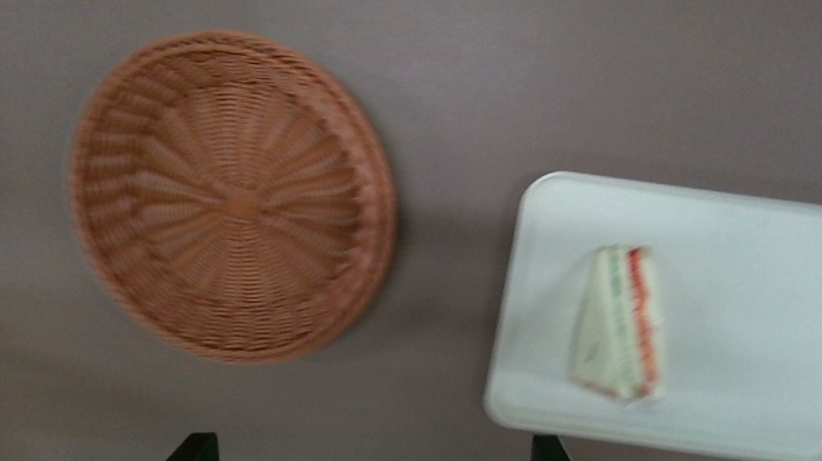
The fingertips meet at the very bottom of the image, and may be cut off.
Query: Quick one: lateral offset from the jaws to the reddish-brown woven basket seen at [234, 203]?
A. left 160 mm B. right 160 mm
Result: A.
Query: How far does the arm still need to advance before the fingertips are even with the reddish-brown woven basket seen at [234, 203]?
A. 351 mm B. 207 mm
Result: A.
